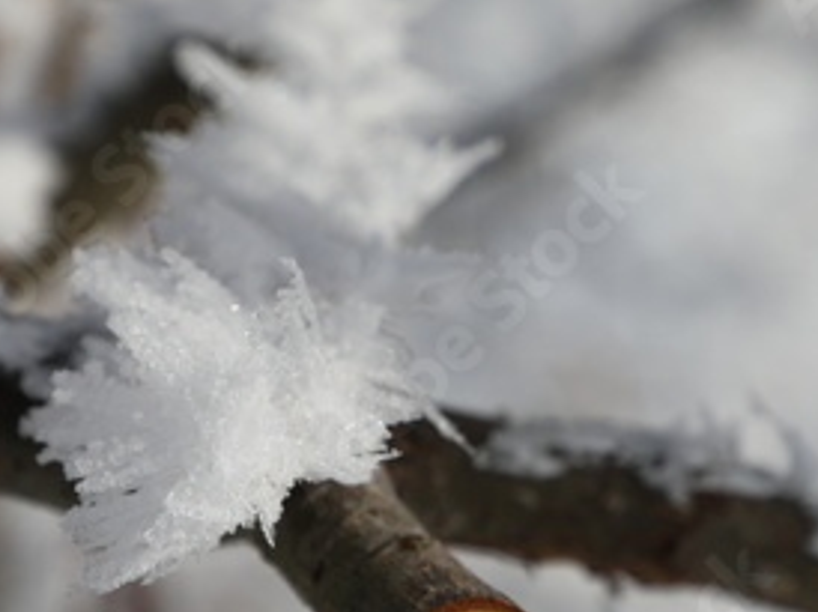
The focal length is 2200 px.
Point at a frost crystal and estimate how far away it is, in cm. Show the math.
Location: (207, 410)
Endpoints: (43, 458), (380, 344)
Apparent span = sqrt((380 - 43)**2 + (458 - 344)**2) = 356 px
Real span ~ 2.6 cm
Distance from the camera = focal length * real span / apparent span = 2200 * 2.6 / 356 = 16.1 cm
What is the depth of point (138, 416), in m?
0.161
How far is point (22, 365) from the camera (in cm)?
21.3
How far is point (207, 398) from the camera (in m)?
0.159
